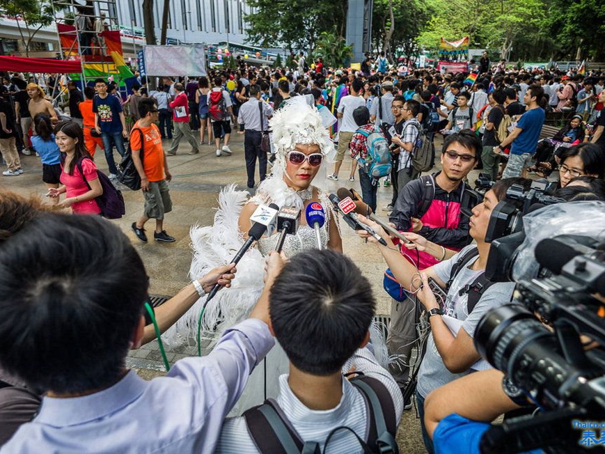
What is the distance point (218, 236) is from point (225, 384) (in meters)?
1.85

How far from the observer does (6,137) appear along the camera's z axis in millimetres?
8406

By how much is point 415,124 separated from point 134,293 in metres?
5.23

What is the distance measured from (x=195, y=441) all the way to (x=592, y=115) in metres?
11.8

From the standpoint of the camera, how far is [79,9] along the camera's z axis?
412 inches

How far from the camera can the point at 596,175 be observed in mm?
3260

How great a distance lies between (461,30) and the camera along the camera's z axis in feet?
117

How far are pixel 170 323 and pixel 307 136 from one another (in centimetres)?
151

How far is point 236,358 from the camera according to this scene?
1258 millimetres

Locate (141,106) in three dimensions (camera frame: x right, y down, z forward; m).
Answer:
(-2.10, -1.58, 5.22)

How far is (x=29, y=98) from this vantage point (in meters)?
9.91

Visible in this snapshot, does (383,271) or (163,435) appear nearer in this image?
(163,435)

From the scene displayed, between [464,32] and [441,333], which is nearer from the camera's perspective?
[441,333]

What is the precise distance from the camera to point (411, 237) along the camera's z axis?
266 centimetres

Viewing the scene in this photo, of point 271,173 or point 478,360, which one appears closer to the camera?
point 478,360

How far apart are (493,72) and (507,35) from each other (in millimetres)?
16813

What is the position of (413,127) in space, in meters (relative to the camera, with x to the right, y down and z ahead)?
(1.57, -1.40, 5.57)

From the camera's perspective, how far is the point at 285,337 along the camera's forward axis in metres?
1.21

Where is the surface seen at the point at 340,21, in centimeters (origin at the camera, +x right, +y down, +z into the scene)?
(342, -1827, 3532)

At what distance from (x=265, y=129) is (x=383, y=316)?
4860 millimetres

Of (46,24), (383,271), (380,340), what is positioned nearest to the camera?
(380,340)

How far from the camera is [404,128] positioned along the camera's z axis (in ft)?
18.5

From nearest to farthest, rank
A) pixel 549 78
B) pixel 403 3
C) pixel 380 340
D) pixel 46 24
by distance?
pixel 380 340 < pixel 549 78 < pixel 46 24 < pixel 403 3
